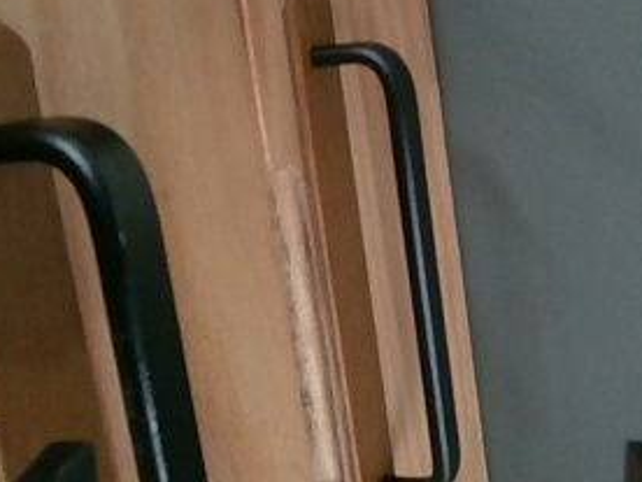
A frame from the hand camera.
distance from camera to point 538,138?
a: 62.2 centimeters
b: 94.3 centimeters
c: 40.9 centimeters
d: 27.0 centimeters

c

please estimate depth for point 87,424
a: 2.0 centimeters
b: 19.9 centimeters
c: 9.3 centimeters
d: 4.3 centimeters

b

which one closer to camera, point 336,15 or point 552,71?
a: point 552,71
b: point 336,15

b

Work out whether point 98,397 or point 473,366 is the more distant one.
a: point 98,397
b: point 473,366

b

